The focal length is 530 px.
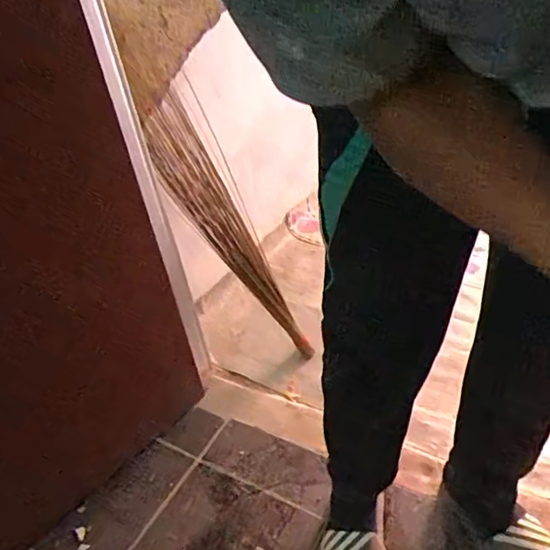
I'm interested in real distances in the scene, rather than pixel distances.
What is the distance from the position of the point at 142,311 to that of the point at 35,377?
328 millimetres

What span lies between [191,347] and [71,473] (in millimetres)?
407

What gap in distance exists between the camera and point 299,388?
133.2 centimetres

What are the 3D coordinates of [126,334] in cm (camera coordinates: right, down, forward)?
(-28.0, 11.2, 100.1)

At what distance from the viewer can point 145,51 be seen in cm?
117.7

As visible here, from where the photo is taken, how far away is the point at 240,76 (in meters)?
1.469

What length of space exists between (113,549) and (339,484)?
1.517 feet

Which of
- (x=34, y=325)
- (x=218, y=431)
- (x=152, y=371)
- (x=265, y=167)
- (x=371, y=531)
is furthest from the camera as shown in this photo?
(x=265, y=167)

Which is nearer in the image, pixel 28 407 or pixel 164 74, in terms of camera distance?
pixel 28 407

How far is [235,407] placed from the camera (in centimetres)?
130.6

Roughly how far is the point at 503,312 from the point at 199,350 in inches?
29.93

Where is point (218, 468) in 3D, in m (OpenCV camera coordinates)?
(-0.123, 0.421, 1.154)

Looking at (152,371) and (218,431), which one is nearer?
(152,371)

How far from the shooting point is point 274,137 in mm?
1880

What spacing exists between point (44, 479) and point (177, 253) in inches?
20.86

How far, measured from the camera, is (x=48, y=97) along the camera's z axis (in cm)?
70.8

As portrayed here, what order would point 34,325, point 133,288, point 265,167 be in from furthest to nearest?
point 265,167 → point 133,288 → point 34,325

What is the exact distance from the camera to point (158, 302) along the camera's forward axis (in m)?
1.120

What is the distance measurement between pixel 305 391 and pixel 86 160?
2.547 ft

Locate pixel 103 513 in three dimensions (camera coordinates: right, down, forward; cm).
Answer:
(-35.3, 49.0, 109.0)

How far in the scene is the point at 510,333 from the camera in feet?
2.625

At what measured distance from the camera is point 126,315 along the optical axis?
3.274 ft

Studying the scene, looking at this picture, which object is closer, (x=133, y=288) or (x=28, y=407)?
(x=28, y=407)
